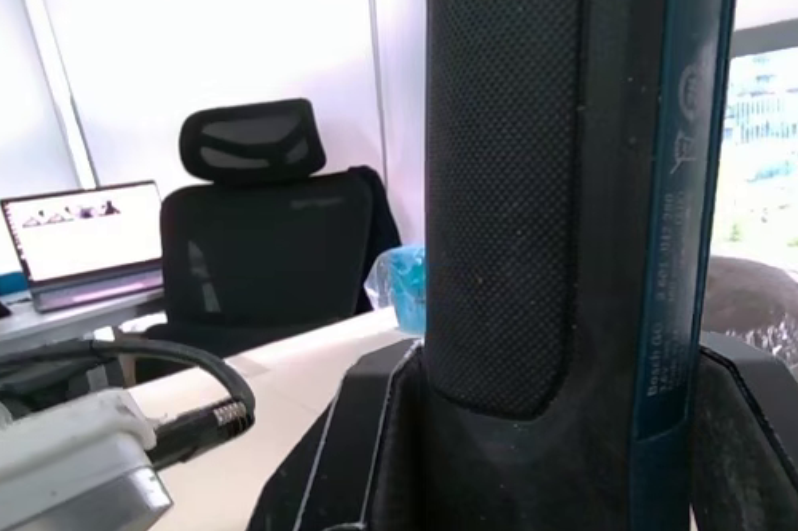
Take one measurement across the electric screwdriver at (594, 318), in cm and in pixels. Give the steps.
True size: about 3.3 cm
Edges: (428, 317), (697, 319)
Size in the image = sqrt((697 - 428)^2 + (319 - 317)^2) = 269 px
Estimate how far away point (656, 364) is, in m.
0.071
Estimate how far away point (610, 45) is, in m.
0.062
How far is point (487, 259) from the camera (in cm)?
7.1
